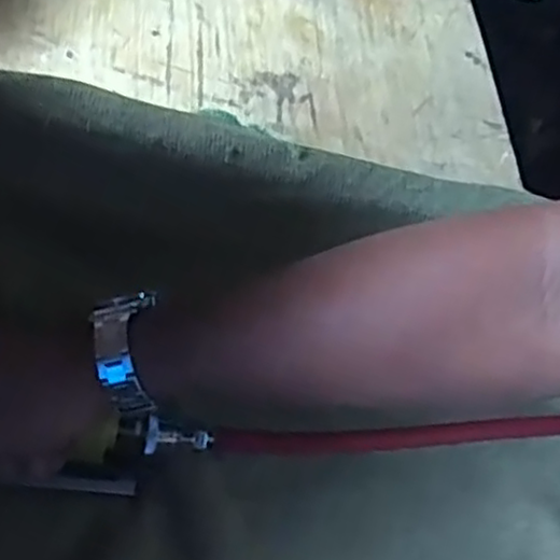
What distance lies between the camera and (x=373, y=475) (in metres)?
0.50

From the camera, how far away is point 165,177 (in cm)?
46.9

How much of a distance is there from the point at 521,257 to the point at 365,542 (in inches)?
9.61

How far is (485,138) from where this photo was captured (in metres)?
0.69

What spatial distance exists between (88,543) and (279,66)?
1.530 ft

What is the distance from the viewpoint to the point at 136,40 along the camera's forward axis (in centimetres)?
71.3

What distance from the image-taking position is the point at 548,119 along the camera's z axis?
1.82 meters

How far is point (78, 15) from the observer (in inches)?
28.42

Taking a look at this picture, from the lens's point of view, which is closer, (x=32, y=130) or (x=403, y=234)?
(x=403, y=234)

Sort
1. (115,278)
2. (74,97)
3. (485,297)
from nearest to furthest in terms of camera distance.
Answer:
(485,297), (74,97), (115,278)

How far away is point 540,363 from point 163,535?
0.27 meters

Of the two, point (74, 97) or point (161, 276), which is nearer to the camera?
point (74, 97)

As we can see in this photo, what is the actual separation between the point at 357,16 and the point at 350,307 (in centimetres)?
49.2

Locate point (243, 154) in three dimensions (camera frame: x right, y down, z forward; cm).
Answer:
(-2.3, -7.9, 45.9)

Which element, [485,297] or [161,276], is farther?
[161,276]

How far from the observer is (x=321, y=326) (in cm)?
35.4

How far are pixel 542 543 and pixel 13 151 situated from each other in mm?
425

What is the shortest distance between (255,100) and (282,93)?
0.092 feet

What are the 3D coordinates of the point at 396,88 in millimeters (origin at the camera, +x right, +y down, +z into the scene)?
(112, -185, 714)

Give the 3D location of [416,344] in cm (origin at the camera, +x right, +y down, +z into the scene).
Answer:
(6.3, 3.0, 34.8)

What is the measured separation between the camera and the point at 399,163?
2.202 feet

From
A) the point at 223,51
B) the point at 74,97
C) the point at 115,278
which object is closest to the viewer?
the point at 74,97

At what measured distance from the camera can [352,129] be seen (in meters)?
0.69
